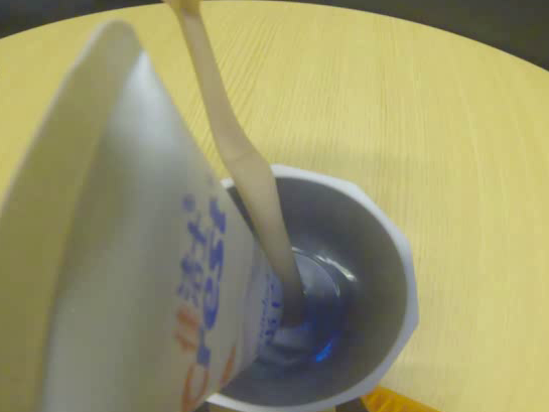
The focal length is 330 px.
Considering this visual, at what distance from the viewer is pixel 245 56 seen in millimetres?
284

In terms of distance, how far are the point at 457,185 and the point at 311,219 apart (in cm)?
15.0

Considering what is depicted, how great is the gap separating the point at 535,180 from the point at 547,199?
23mm

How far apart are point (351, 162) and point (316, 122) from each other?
47 millimetres

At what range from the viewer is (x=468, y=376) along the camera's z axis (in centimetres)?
16.1

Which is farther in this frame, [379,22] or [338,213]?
[379,22]

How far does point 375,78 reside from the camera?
26.9 centimetres

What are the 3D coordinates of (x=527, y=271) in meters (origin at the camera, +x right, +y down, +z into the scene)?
(0.195, 0.051, 0.189)

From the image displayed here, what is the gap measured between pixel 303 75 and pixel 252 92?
51mm

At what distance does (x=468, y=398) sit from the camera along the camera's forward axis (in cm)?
15.3

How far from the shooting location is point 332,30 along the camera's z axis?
11.95 inches

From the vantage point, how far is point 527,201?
213 mm

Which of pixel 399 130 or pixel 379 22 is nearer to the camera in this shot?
pixel 399 130

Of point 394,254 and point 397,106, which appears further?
point 397,106

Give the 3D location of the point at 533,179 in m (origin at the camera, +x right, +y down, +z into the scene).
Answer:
(0.231, -0.034, 0.222)

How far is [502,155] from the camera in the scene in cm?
23.2

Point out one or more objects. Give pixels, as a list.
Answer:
- cup (370, 267)

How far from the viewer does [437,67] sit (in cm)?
27.9
